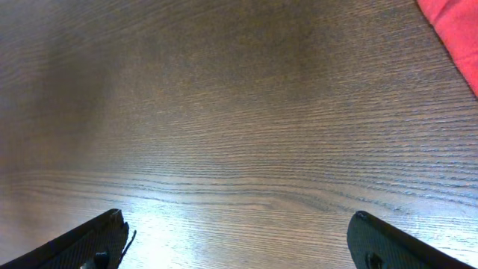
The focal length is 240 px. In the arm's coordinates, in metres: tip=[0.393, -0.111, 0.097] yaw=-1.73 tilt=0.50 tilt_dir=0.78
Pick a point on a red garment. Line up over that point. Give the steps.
Red garment: at (450, 14)
Going straight down, the gripper lands at: (291, 160)
Gap right in the image ≈ 0.087 m
Gap up in the image ≈ 0.096 m
Image right, in the arm's axes = (cos(yaw), sin(yaw)) = (cos(-1.73), sin(-1.73)) = (-0.159, -0.987)
Image up, in the arm's axes = (-sin(yaw), cos(yaw)) = (0.987, -0.159)
Move = gap right * image right + gap up * image up = 0.087 * (-0.159, -0.987) + 0.096 * (0.987, -0.159) = (0.081, -0.101) m
Target = tip + move = (0.393, -0.111) + (0.081, -0.101) = (0.474, -0.212) m
Distance to move = sqrt(0.081^2 + (-0.101)^2) = 0.129 m
Lined up before the move (within 0.02 m)? 0.129 >= 0.02, so no
